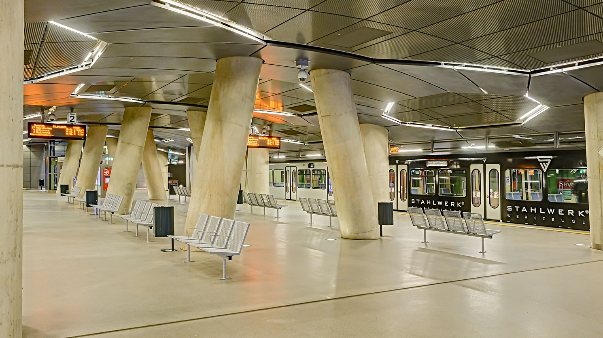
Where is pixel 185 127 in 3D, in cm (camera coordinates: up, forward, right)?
(225, 2525, -633)

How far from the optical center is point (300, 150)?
29.5m

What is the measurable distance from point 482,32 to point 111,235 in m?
10.1

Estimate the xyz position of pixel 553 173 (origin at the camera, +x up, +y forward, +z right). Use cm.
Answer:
(-16, 1673, 931)

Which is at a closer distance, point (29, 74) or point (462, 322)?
point (462, 322)

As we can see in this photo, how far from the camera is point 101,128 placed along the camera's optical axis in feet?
84.6

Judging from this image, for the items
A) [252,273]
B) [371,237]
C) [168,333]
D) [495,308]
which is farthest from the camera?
[371,237]

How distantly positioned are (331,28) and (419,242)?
6329 millimetres

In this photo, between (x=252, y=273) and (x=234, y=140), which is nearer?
(x=252, y=273)

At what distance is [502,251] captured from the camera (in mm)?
10515

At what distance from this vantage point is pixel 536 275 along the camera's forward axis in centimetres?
775

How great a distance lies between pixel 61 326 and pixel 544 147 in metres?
17.2

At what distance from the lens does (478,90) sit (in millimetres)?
11850

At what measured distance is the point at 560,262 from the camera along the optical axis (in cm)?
915

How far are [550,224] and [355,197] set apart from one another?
9.26 metres

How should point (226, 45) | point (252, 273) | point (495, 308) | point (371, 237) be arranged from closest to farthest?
point (495, 308), point (252, 273), point (226, 45), point (371, 237)

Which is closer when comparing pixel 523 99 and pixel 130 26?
pixel 130 26

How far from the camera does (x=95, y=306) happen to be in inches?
215

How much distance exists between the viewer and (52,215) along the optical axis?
17790mm

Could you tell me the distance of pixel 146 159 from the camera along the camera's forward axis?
93.3 ft

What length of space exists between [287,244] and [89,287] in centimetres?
541

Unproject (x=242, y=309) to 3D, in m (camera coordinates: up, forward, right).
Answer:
(-1.67, 5.43, -0.70)

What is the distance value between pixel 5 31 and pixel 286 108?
13.7 m
